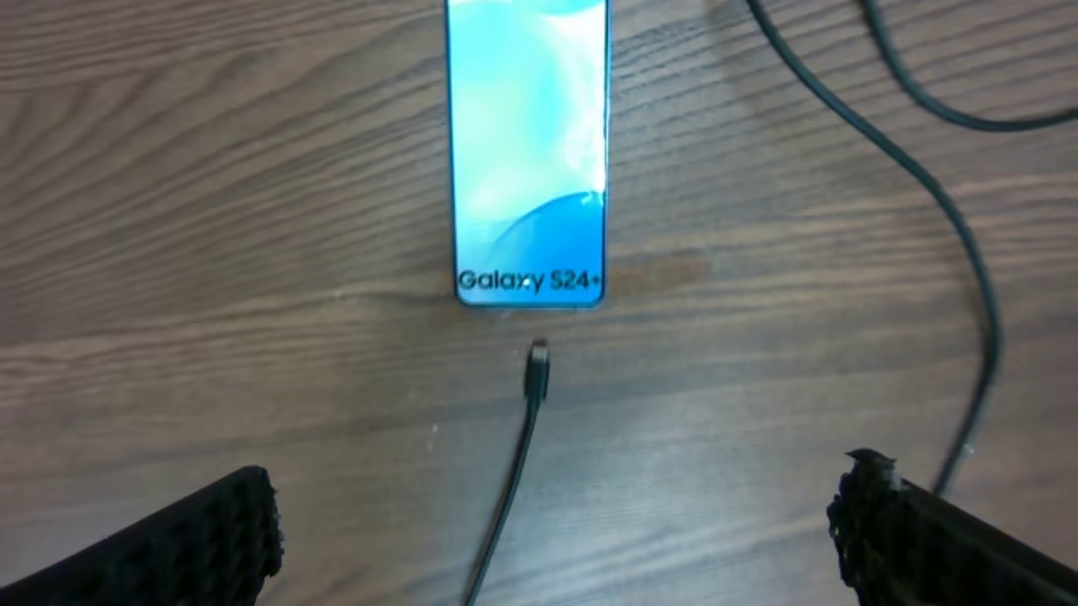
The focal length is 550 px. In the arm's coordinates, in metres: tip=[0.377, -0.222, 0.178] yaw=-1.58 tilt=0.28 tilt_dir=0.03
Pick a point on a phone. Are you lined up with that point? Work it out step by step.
Phone: pixel (529, 44)
Spot straight below the gripper: (543, 306)
Offset right in the image ~ -0.007 m
Offset up in the image ~ 0.123 m
Image right, in the arm's axes = (cos(yaw), sin(yaw)) = (cos(-1.58), sin(-1.58)) = (-0.009, -1.000)
Image up, in the arm's axes = (-sin(yaw), cos(yaw)) = (1.000, -0.009)
Move = offset right * image right + offset up * image up = -0.007 * (-0.009, -1.000) + 0.123 * (1.000, -0.009) = (0.123, 0.006) m
Target = tip + move = (0.377, -0.222) + (0.123, 0.006) = (0.500, -0.216) m
Length of the move = sqrt(0.123**2 + 0.006**2) = 0.123 m
Lined up (within 0.02 m)? 0.123 >= 0.02, so no
